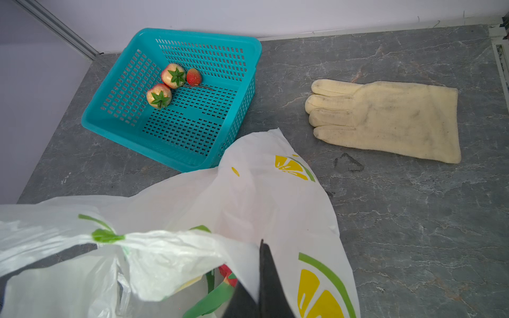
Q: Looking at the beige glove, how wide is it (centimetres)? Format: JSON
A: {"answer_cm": 13.0}
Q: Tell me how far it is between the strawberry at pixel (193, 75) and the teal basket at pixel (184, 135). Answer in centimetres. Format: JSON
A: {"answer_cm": 14.4}
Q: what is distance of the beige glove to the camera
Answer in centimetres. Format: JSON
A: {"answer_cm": 32.5}
